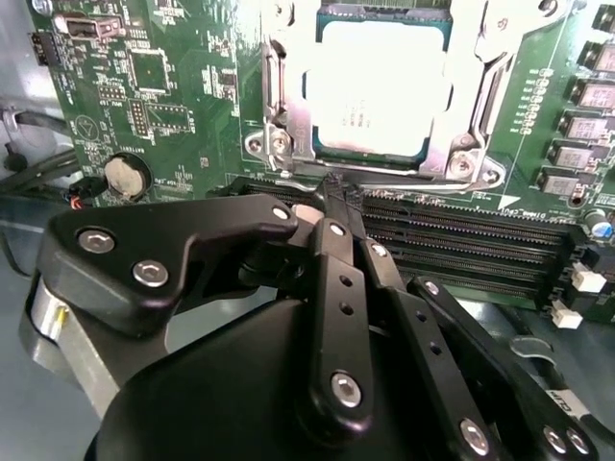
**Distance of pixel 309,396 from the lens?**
~2.4 inches

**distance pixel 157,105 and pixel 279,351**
~5.2 inches

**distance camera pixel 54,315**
~2.8 inches

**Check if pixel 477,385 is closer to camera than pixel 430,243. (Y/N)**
Y

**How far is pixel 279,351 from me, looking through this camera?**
~2.8 inches

